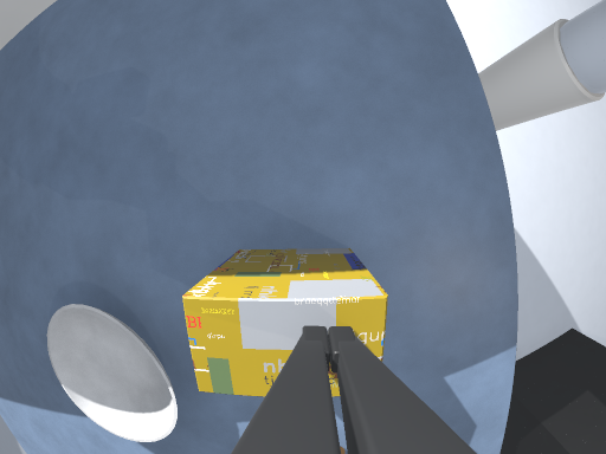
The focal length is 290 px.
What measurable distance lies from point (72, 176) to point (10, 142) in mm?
127

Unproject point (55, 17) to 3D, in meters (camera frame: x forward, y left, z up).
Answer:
(0.176, 0.272, 0.230)

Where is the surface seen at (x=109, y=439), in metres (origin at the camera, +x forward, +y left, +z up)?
(0.226, 0.229, -0.251)

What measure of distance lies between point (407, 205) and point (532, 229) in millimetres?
1039

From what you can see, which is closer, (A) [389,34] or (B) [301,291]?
(B) [301,291]

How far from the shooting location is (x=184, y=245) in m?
0.199

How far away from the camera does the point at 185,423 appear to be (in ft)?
0.715

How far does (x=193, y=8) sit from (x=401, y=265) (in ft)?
0.851

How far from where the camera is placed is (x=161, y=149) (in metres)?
0.192

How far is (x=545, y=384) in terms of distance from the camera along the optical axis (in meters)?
0.713

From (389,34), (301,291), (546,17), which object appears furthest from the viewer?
(546,17)

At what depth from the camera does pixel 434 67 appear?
18.2 cm

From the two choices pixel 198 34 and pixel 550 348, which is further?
pixel 550 348

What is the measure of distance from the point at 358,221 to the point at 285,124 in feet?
0.269

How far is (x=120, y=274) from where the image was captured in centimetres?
20.3

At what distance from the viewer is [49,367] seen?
0.714 ft

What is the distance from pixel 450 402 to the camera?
212 mm
